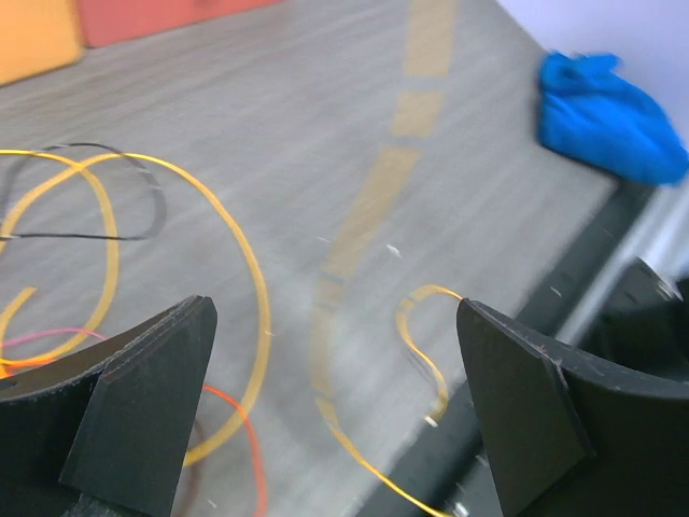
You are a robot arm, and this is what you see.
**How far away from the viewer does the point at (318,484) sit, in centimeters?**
23.3

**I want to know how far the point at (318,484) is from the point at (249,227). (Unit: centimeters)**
16.0

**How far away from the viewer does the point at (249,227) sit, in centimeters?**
27.8

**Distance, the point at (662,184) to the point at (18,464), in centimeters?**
53.7

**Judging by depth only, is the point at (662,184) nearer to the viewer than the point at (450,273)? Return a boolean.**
False

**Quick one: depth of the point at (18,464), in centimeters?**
6.0

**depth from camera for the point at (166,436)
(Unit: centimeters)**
10.9

